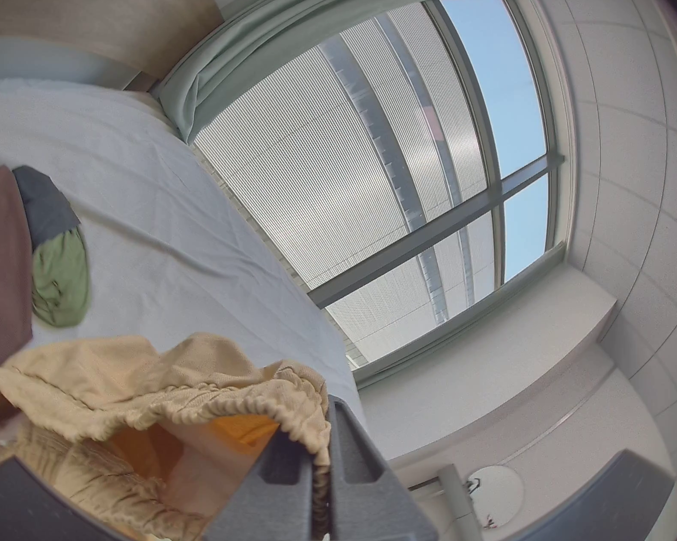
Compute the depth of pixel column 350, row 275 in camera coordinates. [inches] 61.6 in
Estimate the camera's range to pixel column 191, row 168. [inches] 29.9 in
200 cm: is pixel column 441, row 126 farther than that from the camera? nope
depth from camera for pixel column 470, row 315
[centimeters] 189.4 cm
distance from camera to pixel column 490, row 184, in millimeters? 1513 mm
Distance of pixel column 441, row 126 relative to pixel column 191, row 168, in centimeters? 140.7 cm
